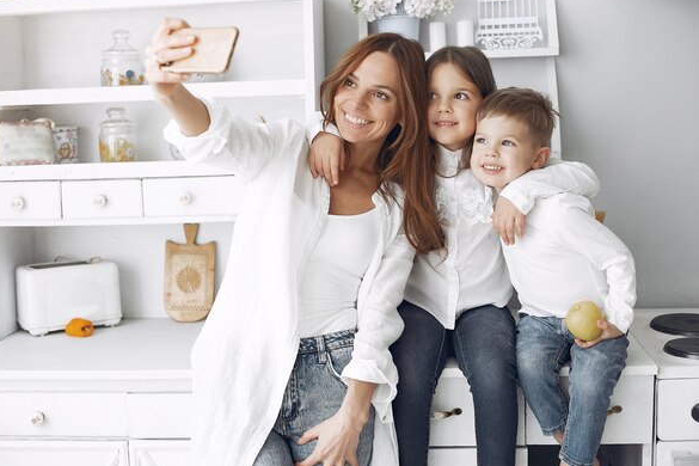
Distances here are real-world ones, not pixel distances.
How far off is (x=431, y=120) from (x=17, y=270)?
1.31 m

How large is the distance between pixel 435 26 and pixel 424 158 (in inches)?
21.3

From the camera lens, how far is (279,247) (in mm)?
1827

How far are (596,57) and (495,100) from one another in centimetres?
65

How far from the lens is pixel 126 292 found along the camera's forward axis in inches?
105

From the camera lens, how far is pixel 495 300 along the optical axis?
2.14 metres

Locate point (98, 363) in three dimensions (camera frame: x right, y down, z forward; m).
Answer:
(-0.63, 0.33, 2.19)

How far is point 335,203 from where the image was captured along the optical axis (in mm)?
1958

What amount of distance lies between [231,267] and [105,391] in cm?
56

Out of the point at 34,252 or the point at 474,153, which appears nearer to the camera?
the point at 474,153

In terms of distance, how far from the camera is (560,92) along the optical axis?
98.0 inches

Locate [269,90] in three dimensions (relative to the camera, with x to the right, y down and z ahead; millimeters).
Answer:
(-211, -377, 2288)

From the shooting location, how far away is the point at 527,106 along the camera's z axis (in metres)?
1.96

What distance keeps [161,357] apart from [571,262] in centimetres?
105

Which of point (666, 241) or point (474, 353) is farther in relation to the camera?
point (666, 241)

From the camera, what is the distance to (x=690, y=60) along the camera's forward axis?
2467 mm

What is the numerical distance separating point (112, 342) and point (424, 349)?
0.92 meters

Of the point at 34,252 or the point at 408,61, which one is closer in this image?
the point at 408,61

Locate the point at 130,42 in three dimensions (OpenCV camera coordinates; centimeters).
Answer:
(-65, -57, 257)

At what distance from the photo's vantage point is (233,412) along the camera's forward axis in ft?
5.94

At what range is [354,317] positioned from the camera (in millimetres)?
1938
